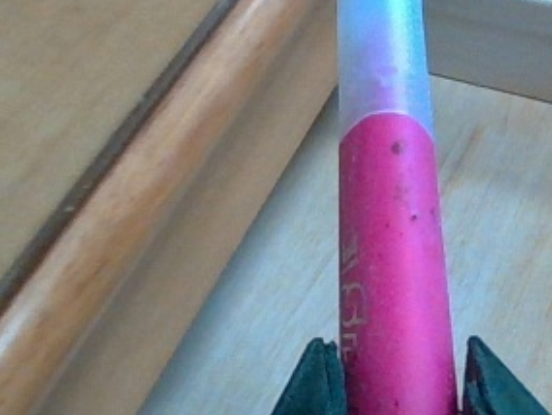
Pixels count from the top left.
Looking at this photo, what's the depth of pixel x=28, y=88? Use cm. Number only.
20.6
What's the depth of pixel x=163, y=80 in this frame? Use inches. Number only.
7.8
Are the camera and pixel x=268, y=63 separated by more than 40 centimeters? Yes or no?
No
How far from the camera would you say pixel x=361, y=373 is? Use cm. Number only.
9.4
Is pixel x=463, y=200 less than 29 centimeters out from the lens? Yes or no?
No
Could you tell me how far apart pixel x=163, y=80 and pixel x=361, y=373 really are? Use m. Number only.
0.123
